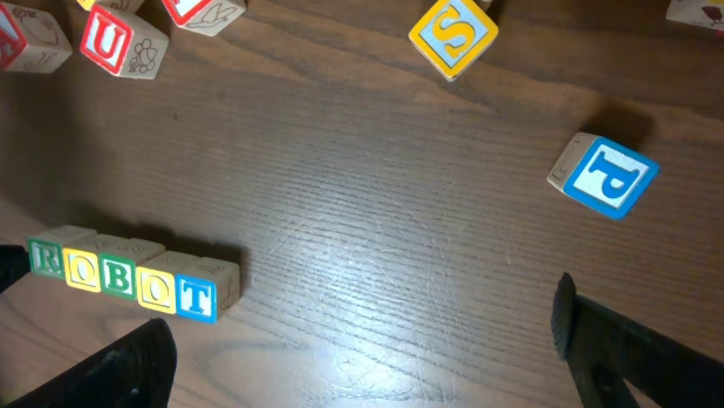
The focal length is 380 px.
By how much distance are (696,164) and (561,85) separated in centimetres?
7.6

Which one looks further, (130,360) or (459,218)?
(459,218)

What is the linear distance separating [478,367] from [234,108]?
0.22 metres

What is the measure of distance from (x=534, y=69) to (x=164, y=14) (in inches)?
8.63

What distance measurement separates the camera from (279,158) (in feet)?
0.77

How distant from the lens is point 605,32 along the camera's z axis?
0.18m

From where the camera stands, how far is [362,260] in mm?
241

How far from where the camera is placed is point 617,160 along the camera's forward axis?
0.555 ft

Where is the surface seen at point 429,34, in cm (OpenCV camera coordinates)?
(3.1, -7.7, 17.2)

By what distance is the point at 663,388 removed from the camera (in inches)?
2.51

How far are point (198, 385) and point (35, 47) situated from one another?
261 millimetres

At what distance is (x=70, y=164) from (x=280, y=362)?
0.697 feet

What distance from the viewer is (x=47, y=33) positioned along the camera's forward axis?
0.24 meters

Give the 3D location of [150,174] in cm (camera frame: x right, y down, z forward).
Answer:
(-14.7, -2.1, 26.0)

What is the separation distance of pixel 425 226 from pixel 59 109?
0.27 m

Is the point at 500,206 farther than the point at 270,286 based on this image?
No

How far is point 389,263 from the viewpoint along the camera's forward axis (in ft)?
0.78

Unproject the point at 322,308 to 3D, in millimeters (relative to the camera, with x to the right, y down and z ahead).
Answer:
(-26, 71, 256)

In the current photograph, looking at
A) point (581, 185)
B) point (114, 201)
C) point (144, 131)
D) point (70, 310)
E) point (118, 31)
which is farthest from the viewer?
point (70, 310)

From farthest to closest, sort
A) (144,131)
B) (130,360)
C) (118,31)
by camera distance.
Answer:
1. (144,131)
2. (118,31)
3. (130,360)

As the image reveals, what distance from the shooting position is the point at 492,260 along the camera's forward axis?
223 mm

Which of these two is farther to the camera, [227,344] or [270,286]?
[227,344]

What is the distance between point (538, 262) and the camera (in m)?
0.22
